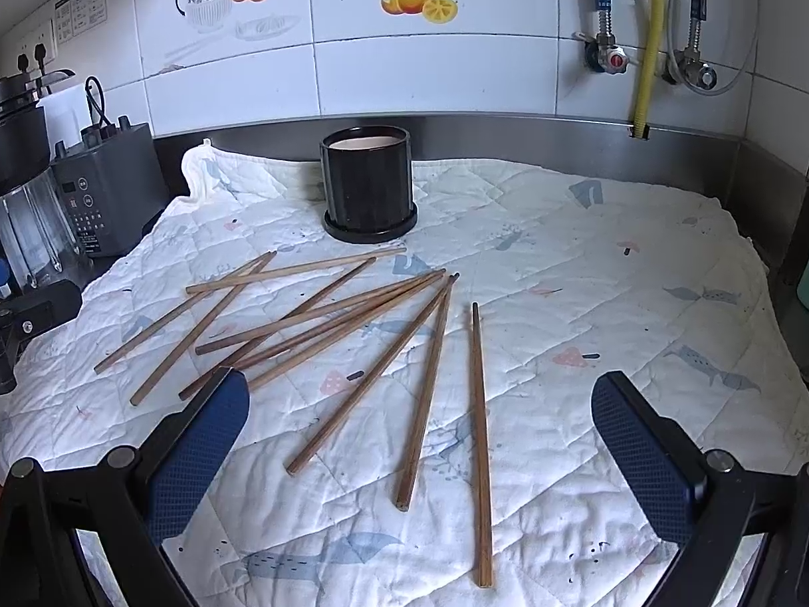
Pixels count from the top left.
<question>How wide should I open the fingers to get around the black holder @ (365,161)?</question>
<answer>I'd estimate 3.8in.</answer>
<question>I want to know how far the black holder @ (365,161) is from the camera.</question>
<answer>Somewhere near 16.3in.</answer>
